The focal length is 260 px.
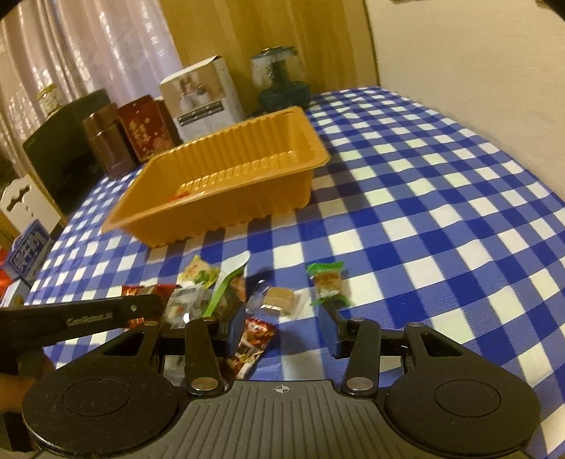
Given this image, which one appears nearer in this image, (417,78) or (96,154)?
(417,78)

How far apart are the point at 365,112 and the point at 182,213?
429mm

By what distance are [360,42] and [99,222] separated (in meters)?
0.781

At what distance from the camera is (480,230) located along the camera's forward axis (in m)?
0.205

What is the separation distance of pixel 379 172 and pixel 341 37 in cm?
51.2

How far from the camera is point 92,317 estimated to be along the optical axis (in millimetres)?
120

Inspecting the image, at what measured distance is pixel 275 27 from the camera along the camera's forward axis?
0.502 metres

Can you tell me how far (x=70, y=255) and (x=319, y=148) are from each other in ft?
1.529

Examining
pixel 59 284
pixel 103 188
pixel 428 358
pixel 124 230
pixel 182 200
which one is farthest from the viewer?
pixel 103 188

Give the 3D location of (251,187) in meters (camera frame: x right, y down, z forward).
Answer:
(-0.030, -0.057, 0.257)

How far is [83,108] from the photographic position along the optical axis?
64.9 cm

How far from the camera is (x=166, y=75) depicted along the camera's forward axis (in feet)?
3.913

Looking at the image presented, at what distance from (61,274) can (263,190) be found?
390 millimetres

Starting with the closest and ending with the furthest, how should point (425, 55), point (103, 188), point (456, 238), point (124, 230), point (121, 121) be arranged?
point (456, 238), point (124, 230), point (425, 55), point (121, 121), point (103, 188)

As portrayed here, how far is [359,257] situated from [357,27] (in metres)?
0.675

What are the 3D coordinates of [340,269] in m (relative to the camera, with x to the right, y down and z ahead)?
(0.047, 0.020, 0.209)

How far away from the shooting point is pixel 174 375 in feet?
0.491

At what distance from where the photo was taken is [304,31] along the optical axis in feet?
1.694

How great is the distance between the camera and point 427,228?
0.746 ft

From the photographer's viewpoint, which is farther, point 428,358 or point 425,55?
point 425,55

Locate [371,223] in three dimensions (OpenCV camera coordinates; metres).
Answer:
(0.090, -0.021, 0.253)

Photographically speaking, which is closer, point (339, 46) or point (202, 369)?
point (202, 369)

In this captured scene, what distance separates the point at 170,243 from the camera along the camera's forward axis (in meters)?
0.320
